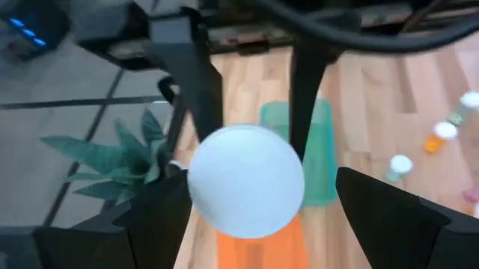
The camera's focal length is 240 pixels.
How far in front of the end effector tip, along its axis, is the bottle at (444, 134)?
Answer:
Roughly 0.245 meters.
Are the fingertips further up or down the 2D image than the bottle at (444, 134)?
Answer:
Down.
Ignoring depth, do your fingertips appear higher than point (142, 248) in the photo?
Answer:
Yes.
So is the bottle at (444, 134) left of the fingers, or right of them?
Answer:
Right.
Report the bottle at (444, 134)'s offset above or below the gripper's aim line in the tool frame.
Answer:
Down 0.064 meters.
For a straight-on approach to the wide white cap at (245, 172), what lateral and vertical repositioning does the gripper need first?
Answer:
Left 0.009 meters and up 0.013 meters.
